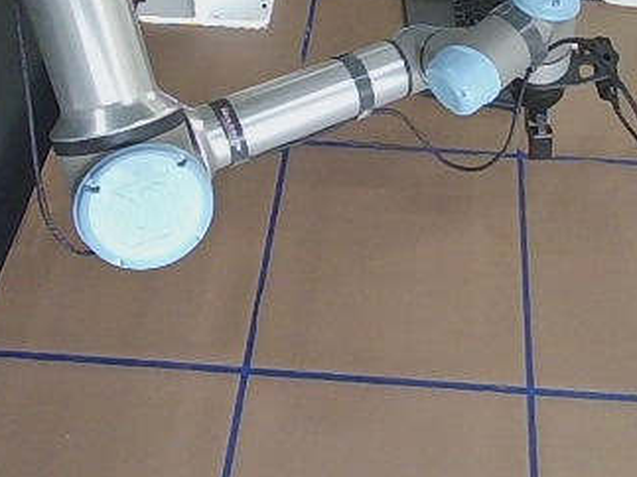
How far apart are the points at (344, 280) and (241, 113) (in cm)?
38.7
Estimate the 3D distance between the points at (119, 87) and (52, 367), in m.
0.589
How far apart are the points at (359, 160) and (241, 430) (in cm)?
47.0
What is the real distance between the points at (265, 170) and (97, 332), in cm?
35.8
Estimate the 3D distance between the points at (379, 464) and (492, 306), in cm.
27.6
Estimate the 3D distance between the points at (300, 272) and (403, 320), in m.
0.174
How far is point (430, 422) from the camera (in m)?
0.982
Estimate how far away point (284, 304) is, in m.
1.085
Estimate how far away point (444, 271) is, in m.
1.114
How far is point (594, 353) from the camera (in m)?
1.037
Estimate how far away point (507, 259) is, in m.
1.123
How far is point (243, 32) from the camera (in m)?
1.401
